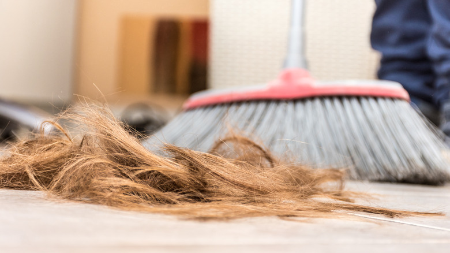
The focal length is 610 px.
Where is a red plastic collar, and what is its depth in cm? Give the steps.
Location: (299, 89)
Edge pixels: (183, 105), (401, 86)
Size in pixels = sqrt((401 - 183)**2 + (105 - 86)**2) = 219 px
Actual size ~ 26.0 cm
Depth = focal length * actual size / size in pixels = 610 * 26.0 / 219 = 72.4 cm
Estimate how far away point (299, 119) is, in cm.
70.6
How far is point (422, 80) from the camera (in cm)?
90.1
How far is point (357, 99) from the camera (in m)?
0.719
